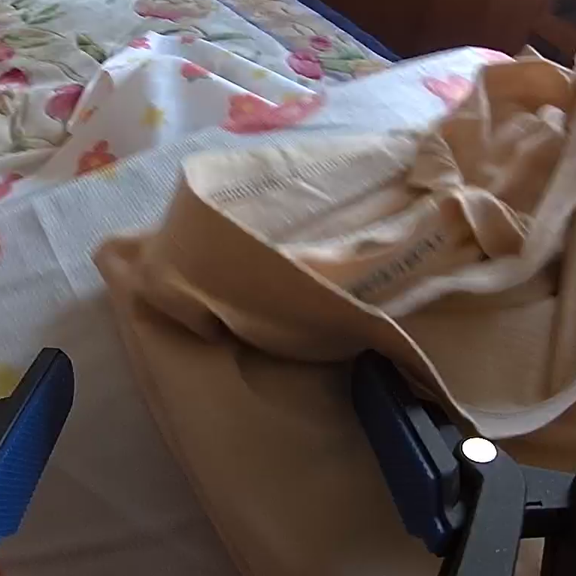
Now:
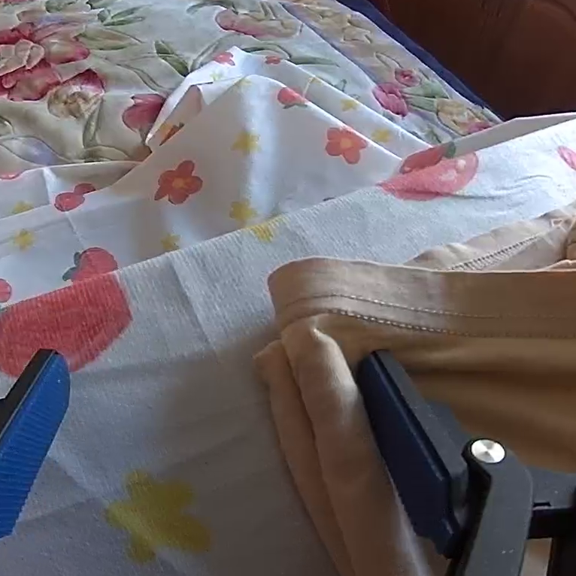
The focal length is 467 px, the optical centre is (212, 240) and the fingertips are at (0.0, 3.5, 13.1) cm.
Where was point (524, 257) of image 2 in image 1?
[352, 167]
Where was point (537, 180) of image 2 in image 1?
[391, 107]
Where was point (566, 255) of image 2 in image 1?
[411, 168]
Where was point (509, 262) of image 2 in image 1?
[331, 172]
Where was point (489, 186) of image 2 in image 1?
[335, 116]
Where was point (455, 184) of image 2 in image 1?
[296, 117]
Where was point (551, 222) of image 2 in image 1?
[393, 135]
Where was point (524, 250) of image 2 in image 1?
[353, 160]
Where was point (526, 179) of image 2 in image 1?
[378, 107]
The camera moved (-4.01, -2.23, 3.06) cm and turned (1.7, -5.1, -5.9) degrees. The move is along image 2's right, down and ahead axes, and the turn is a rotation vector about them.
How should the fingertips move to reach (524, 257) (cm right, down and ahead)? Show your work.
In image 1: (352, 167)
Lens distortion: too large to triangulate
Depth ≈ 14.6 cm
Right of the camera ≈ 11.6 cm
Down from the camera ≈ 0.6 cm
Offset = (right, down, depth) − fingertips = (11.6, 0.6, 14.6) − (0.0, 3.5, 13.1) = (11.6, -2.9, 1.5) cm
Would the fingertips close on that exact spot? no
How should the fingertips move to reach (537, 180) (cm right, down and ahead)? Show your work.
In image 1: (391, 107)
Lens distortion: too large to triangulate
Depth ≈ 18.9 cm
Right of the camera ≈ 16.1 cm
Down from the camera ≈ -3.0 cm
Offset = (right, down, depth) − fingertips = (16.1, -3.0, 18.9) − (0.0, 3.5, 13.1) = (16.1, -6.5, 5.8) cm
Would the fingertips close on that exact spot? no
